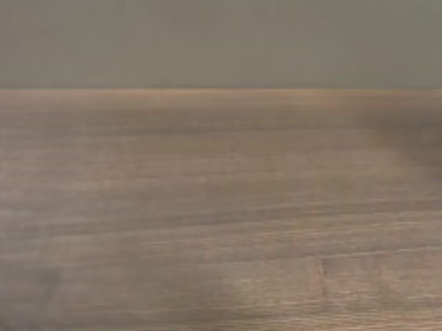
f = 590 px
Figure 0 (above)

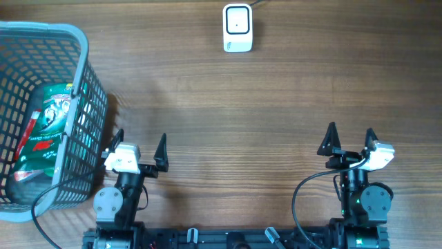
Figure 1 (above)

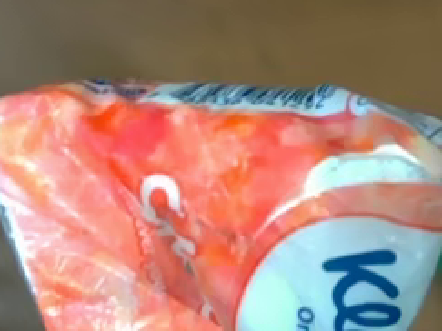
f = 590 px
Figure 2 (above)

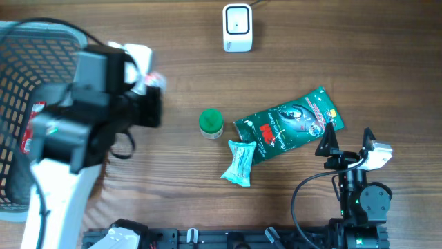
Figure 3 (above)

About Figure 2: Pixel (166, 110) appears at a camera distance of 8.8 centimeters.
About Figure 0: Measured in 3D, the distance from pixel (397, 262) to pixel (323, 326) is 7.9 centimeters.
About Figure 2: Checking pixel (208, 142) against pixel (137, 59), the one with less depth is pixel (208, 142).
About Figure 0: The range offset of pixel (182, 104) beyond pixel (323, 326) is 25.5 centimeters.
